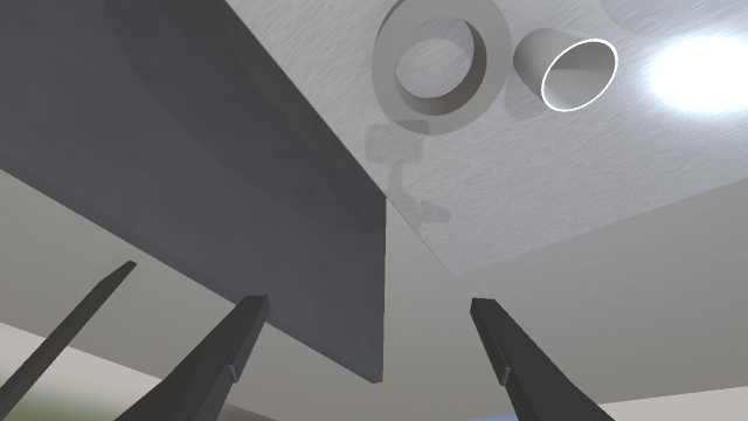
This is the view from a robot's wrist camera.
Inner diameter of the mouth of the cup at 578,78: 4.6 cm
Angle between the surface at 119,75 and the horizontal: 90°
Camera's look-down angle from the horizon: 50°
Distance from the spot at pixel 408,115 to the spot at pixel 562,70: 14.4 cm
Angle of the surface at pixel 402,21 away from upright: 90°
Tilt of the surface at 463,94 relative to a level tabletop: 90°
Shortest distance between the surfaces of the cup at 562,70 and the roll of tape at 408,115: 1.5 cm
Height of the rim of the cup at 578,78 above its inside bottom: 7.6 cm
